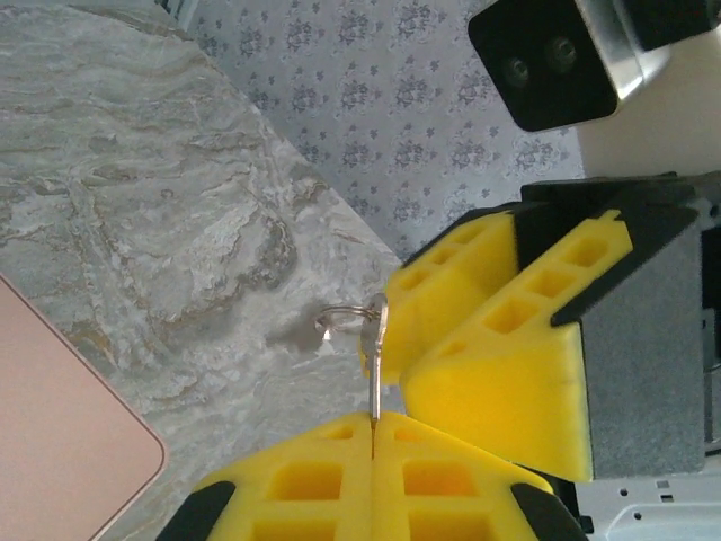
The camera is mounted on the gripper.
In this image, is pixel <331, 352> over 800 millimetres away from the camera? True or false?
false
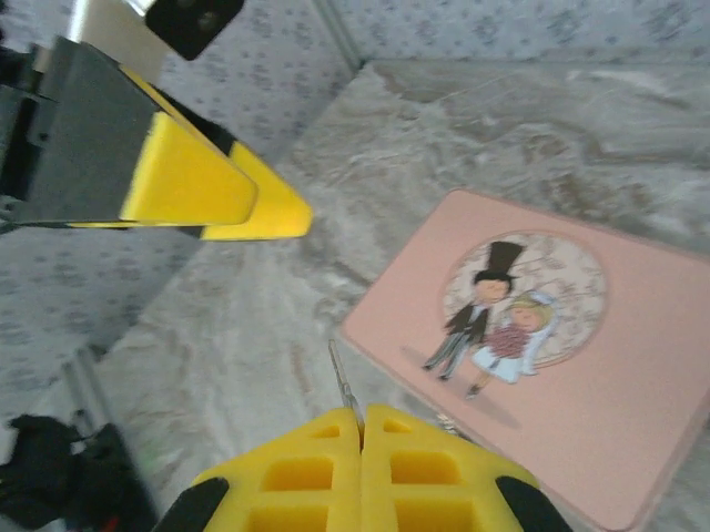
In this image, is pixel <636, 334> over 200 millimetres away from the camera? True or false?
true
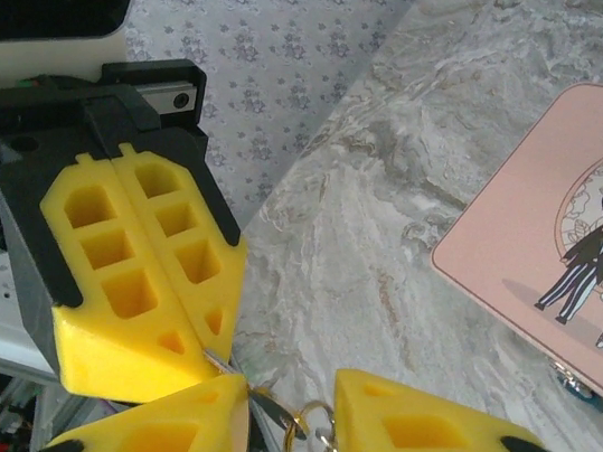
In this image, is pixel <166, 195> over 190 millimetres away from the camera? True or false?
false
